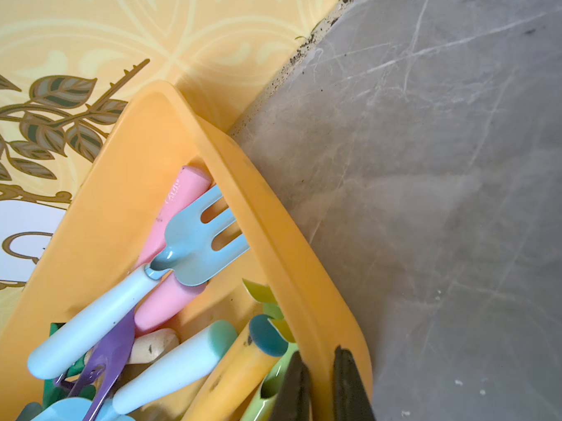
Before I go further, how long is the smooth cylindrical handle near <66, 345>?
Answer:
Approximately 4.0 inches
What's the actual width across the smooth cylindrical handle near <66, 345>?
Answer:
Approximately 0.9 inches
